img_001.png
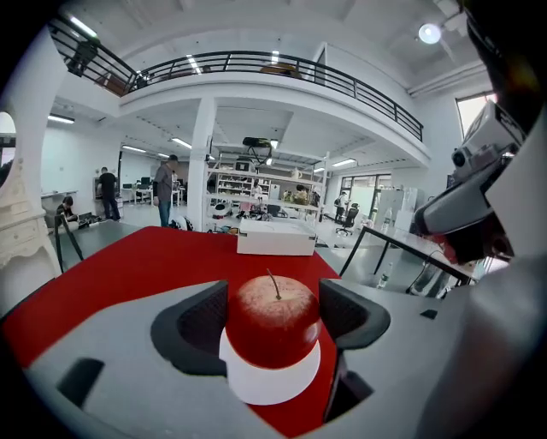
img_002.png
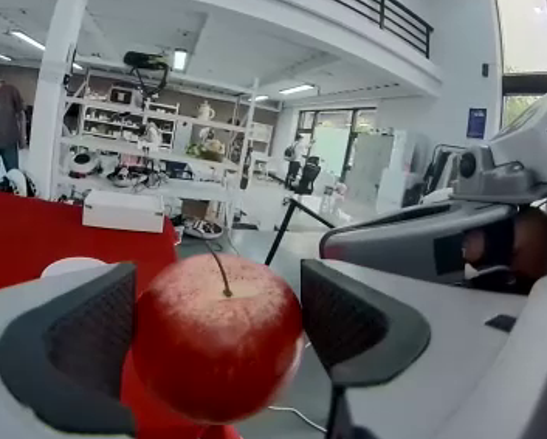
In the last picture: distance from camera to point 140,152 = 1.95 metres.
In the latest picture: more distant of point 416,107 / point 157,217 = Point 416,107.
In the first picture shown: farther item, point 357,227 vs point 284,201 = Point 357,227.
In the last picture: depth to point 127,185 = 1.99 metres.
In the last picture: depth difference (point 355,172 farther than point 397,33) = 1.89 metres.
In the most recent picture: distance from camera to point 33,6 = 1.30 metres.
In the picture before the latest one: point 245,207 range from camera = 4.51 metres.
